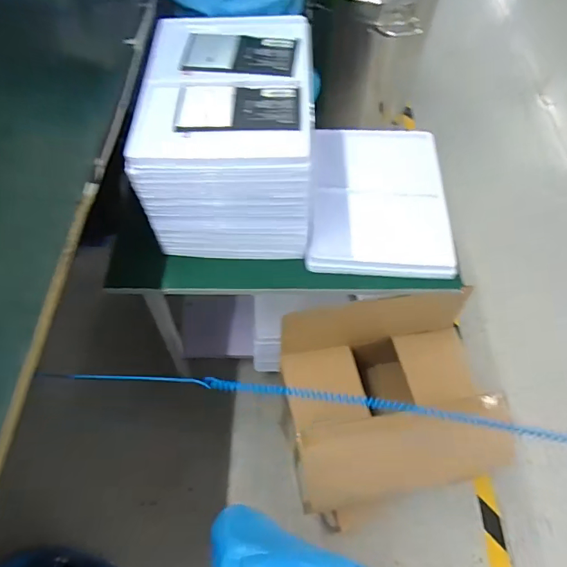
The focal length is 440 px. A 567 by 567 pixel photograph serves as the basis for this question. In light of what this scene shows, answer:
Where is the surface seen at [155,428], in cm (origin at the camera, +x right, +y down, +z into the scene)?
(-30.0, 33.9, 103.4)

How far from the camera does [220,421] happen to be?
3.638 ft

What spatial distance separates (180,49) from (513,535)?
1.171m

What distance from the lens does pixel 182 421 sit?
3.509 ft

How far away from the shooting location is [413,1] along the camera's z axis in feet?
4.391

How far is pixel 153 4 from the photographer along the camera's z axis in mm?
742

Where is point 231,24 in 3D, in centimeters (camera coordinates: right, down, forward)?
(-8.6, -43.0, 73.8)

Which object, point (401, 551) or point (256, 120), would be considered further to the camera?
point (401, 551)

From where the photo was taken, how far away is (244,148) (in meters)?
0.584

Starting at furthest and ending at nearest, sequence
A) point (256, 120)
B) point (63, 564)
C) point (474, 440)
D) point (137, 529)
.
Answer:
point (474, 440) → point (137, 529) → point (63, 564) → point (256, 120)

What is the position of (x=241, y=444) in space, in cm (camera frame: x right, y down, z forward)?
(-10.0, 38.1, 104.9)

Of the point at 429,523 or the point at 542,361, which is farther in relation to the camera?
the point at 542,361

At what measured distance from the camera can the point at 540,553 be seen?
3.146ft

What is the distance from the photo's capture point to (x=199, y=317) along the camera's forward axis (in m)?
1.093

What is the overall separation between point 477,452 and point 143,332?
908 mm

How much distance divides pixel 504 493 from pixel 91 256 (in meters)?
1.134

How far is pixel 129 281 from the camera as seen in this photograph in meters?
0.752

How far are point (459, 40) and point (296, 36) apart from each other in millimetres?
1993

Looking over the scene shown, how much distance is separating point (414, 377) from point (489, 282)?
0.789 m

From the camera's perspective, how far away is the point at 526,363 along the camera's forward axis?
1.362 m

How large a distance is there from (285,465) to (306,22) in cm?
86.8

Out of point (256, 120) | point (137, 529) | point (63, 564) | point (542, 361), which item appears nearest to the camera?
point (256, 120)

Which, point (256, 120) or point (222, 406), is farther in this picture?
point (222, 406)
